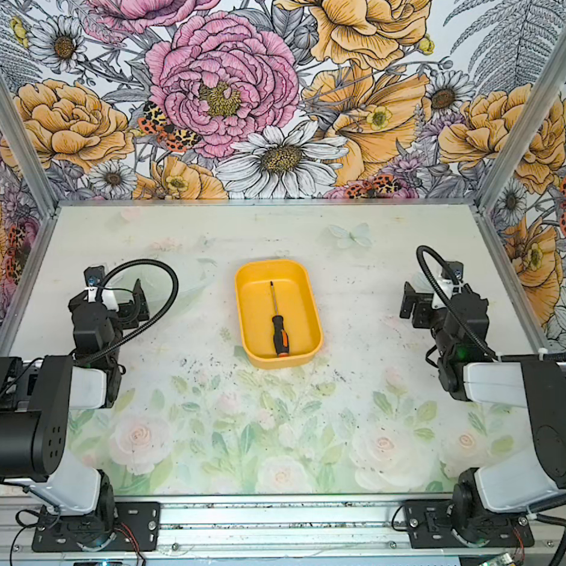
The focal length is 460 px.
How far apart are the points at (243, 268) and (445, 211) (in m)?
0.599
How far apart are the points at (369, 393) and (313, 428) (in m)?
0.136
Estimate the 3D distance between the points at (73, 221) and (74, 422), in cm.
54.2
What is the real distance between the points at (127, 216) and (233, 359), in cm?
50.5
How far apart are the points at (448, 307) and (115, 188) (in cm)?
89.3
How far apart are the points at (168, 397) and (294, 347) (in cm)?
27.5
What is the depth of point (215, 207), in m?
1.250
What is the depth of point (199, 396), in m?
0.902
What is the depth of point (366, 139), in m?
1.129
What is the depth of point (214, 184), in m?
1.239
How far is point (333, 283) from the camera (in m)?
1.079
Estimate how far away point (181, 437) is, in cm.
84.9
